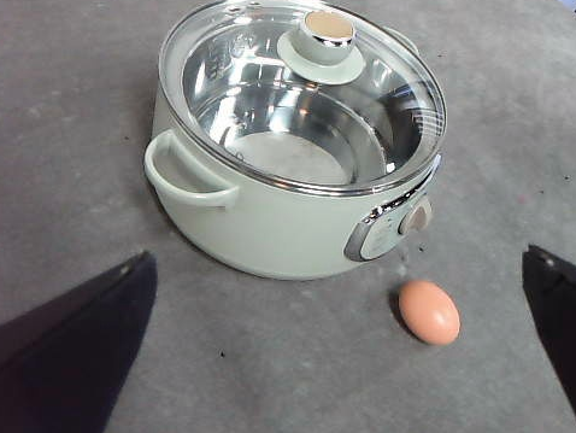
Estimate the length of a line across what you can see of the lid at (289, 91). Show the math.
Real size: about 23.5 cm
Opposite edges: (159, 61), (443, 127)
Size in pixels = sqrt((443 - 159)^2 + (127 - 61)^2) = 292 px
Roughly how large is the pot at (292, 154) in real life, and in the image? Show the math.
Real size: about 21.9 cm
Opposite edges: (155, 117), (439, 159)
Size in pixels = sqrt((439 - 155)^2 + (159 - 117)^2) = 287 px
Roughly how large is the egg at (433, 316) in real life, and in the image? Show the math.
Real size: about 5.9 cm
Opposite edges: (403, 286), (455, 338)
Size in pixels = sqrt((455 - 403)^2 + (338 - 286)^2) = 74 px
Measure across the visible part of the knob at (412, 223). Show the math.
Real size: about 3.2 cm
Opposite edges: (403, 234), (429, 205)
Size in pixels = sqrt((429 - 403)^2 + (234 - 205)^2) = 39 px
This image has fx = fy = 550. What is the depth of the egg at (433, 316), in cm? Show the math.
Distance from the camera = focal length * real size / size in pixels = 550 * 5.9 / 74 = 43.9 cm
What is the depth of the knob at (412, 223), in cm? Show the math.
Distance from the camera = focal length * real size / size in pixels = 550 * 3.2 / 39 = 45.1 cm
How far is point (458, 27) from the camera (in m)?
0.855
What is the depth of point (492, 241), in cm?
57.0
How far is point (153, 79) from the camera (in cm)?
59.9
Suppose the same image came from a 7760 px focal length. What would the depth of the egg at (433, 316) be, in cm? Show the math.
Distance from the camera = focal length * real size / size in pixels = 7760 * 5.9 / 74 = 618.7 cm
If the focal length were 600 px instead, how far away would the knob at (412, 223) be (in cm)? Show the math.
Distance from the camera = focal length * real size / size in pixels = 600 * 3.2 / 39 = 49.2 cm
